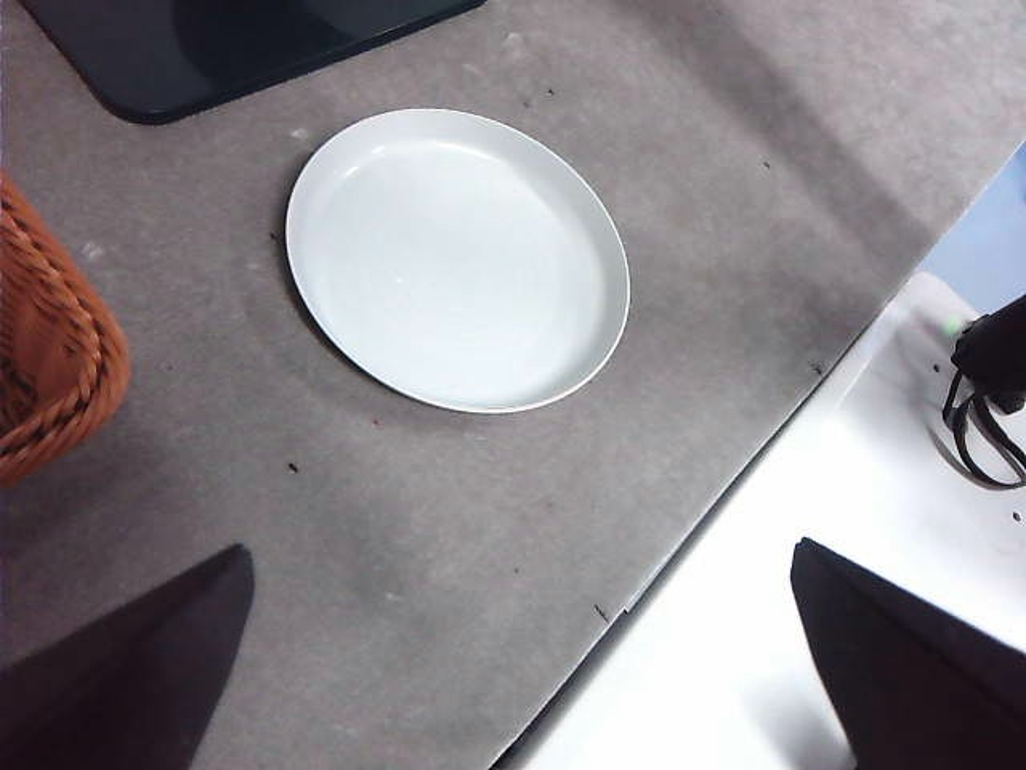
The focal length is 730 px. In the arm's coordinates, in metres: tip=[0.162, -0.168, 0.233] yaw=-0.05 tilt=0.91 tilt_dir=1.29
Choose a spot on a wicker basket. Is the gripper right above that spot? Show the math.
Wicker basket: pixel (61, 340)
Spot straight below the gripper: (382, 704)
Offset right in the image ≈ -0.134 m
Offset up in the image ≈ 0.110 m
Image right, in the arm's axes = (cos(yaw), sin(yaw)) = (cos(-0.05), sin(-0.05)) = (0.999, -0.050)
Image up, in the arm's axes = (-sin(yaw), cos(yaw)) = (0.050, 0.999)
Move = offset right * image right + offset up * image up = -0.134 * (0.999, -0.050) + 0.110 * (0.050, 0.999) = (-0.128, 0.117) m
Goal = tip + move = (0.162, -0.168) + (-0.128, 0.117) = (0.034, -0.051) m
Length of the move = sqrt((-0.128)^2 + 0.117^2) = 0.173 m
Lined up (within 0.02 m)? 0.173 >= 0.02, so no
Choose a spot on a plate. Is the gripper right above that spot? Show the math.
Plate: pixel (457, 260)
Spot straight below the gripper: (382, 704)
Offset right in the image ≈ 0.018 m
Offset up in the image ≈ 0.222 m
Image right, in the arm's axes = (cos(yaw), sin(yaw)) = (cos(-0.05), sin(-0.05)) = (0.999, -0.050)
Image up, in the arm's axes = (-sin(yaw), cos(yaw)) = (0.050, 0.999)
Move = offset right * image right + offset up * image up = 0.018 * (0.999, -0.050) + 0.222 * (0.050, 0.999) = (0.029, 0.221) m
Goal = tip + move = (0.162, -0.168) + (0.029, 0.221) = (0.191, 0.053) m
Length of the move = sqrt(0.029^2 + 0.221^2) = 0.223 m
Lined up (within 0.02 m)? 0.223 >= 0.02, so no
